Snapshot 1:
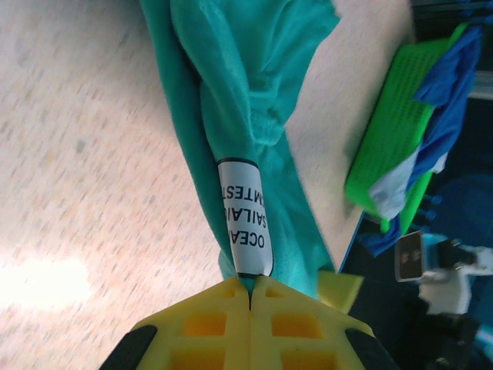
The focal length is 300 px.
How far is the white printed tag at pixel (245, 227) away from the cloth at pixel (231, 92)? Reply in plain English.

The Euclidean distance from the white printed tag at pixel (245, 227) to the cloth at pixel (231, 92) measures 2.1 inches.

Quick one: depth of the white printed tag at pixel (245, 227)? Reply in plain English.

From the lens, the white printed tag at pixel (245, 227) is about 3.7 inches away.

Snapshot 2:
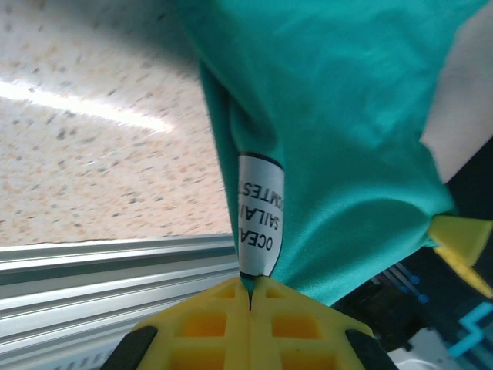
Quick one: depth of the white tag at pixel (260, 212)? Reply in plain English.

The distance from the camera to the white tag at pixel (260, 212) is 3.7 inches.

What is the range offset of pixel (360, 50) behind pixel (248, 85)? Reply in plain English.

Compared with pixel (248, 85), pixel (360, 50) is farther from the lens by 2.9 inches.

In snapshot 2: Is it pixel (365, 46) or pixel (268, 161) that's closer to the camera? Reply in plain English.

Comparing pixel (365, 46) and pixel (268, 161), the smaller distance from the camera belongs to pixel (268, 161).

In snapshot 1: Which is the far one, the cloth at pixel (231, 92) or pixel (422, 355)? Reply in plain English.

Looking at the cloth at pixel (231, 92) and pixel (422, 355), the one further back is pixel (422, 355).

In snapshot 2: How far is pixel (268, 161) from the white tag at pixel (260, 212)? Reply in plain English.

The 3D distance between pixel (268, 161) and the white tag at pixel (260, 212) comes to 0.7 inches.

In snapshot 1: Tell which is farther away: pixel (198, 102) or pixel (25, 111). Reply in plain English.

Of pixel (198, 102) and pixel (25, 111), the more distant from the viewpoint is pixel (25, 111).

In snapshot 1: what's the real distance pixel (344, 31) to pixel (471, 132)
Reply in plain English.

Between pixel (344, 31) and pixel (471, 132), the distance is 18.5 inches.

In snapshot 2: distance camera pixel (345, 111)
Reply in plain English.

Pixel (345, 111) lies at roughly 7.6 inches from the camera.

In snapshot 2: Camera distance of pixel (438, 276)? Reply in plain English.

The depth of pixel (438, 276) is 26.1 inches.

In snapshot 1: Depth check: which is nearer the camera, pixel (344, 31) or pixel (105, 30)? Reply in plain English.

Of pixel (344, 31) and pixel (105, 30), nearest the camera position is pixel (105, 30).

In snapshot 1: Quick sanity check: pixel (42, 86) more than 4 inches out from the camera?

Yes

